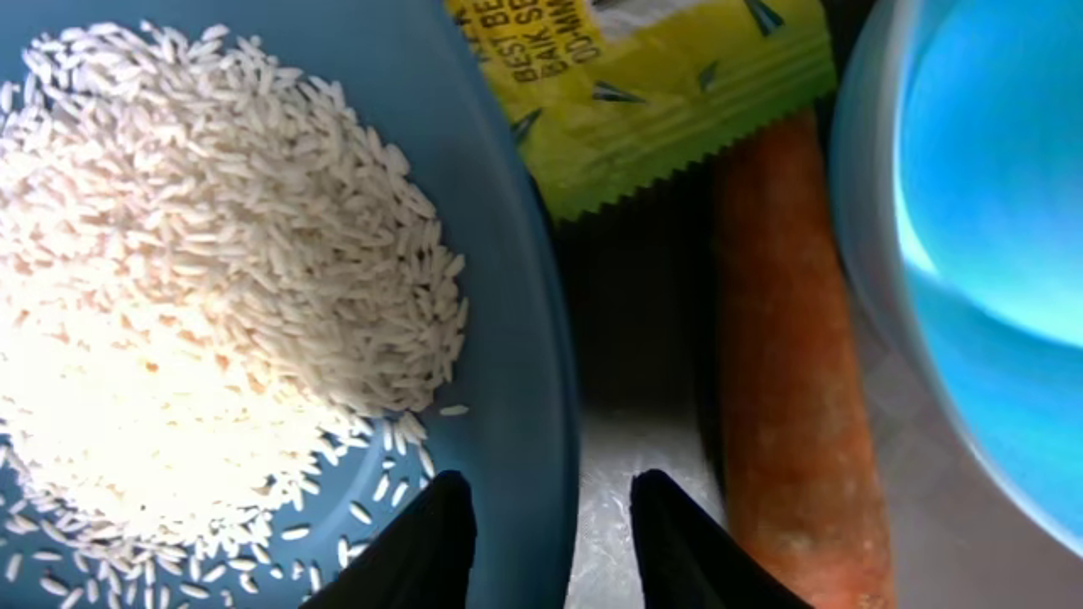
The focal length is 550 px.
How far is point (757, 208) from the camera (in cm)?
8.8
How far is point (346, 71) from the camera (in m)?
0.105
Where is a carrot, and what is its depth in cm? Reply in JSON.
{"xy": [787, 339], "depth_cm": 8.9}
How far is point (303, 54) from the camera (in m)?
0.107
